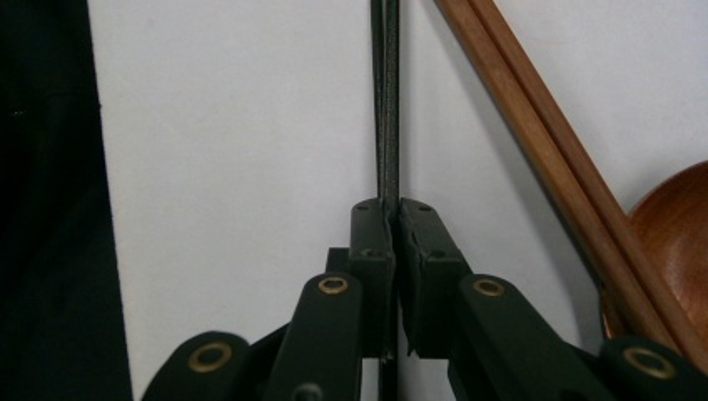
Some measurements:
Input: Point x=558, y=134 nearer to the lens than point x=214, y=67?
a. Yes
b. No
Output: a
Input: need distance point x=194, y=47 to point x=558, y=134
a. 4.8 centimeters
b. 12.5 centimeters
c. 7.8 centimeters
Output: b
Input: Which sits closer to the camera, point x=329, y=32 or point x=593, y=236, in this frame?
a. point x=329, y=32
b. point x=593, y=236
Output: b
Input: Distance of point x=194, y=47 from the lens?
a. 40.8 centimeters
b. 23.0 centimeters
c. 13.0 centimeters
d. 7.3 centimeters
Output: c
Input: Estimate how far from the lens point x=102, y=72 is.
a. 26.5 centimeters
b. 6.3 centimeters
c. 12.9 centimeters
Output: c
